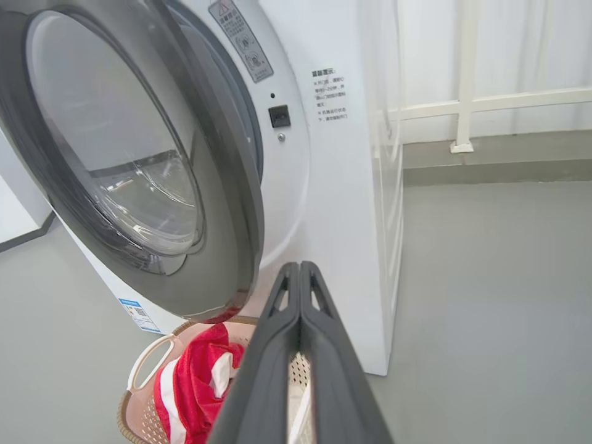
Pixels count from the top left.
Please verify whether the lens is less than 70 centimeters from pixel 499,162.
Nope
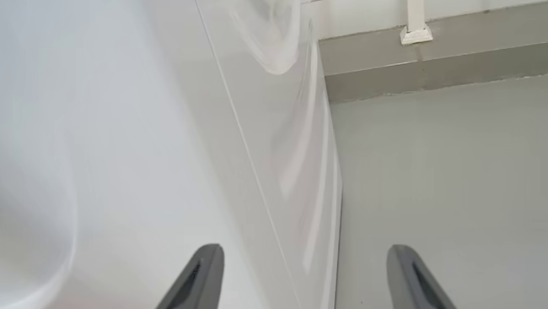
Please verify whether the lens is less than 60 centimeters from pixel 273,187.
Yep
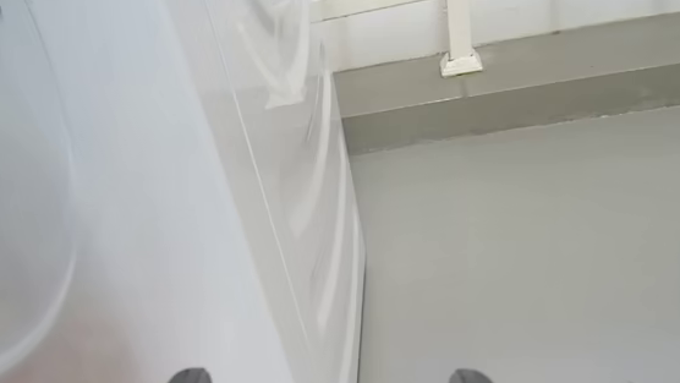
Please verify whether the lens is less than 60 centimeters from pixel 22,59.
Yep
